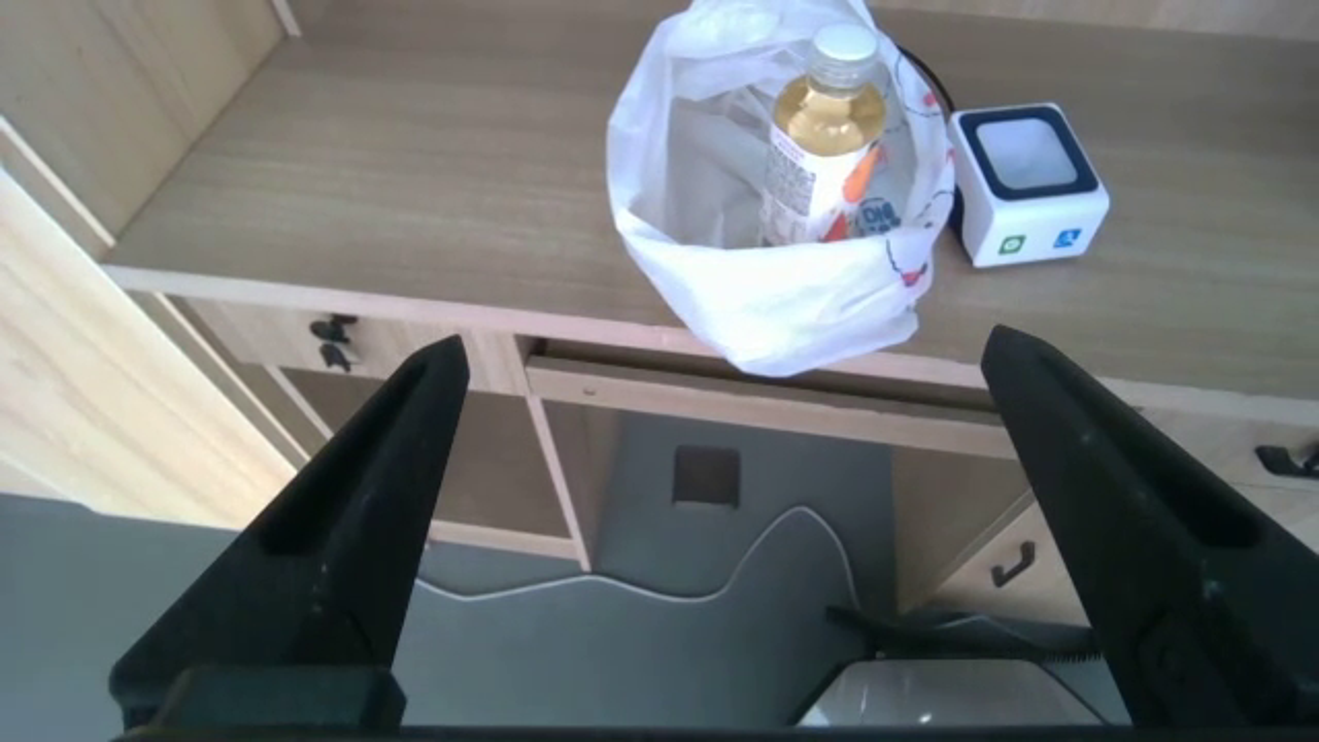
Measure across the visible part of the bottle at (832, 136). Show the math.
Actual size ~ 6.5 cm
Endpoints: (771, 129), (879, 143)
Size in the image = sqrt((879 - 771)**2 + (143 - 129)**2) = 109 px
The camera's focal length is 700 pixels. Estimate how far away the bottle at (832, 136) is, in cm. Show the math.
Distance from the camera = focal length * actual size / size in the image = 700 * 6.5 / 109 = 41.7 cm
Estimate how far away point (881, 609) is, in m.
1.045
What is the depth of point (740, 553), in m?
1.093
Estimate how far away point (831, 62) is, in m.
0.375
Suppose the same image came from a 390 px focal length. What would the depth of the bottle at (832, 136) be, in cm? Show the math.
Distance from the camera = focal length * actual size / size in the image = 390 * 6.5 / 109 = 23.3 cm
